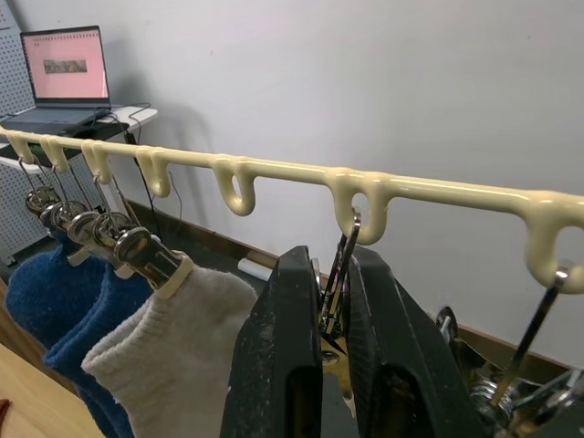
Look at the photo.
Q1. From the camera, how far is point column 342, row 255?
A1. around 3.6 inches

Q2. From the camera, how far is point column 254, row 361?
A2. around 2.4 inches

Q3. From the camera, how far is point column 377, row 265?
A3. around 3.3 inches

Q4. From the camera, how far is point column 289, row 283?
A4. around 3.0 inches

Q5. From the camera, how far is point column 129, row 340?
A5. around 5.0 inches

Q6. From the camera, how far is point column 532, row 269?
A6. around 3.2 inches

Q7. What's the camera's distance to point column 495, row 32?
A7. around 23.0 inches

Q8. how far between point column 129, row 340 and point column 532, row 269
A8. around 5.0 inches

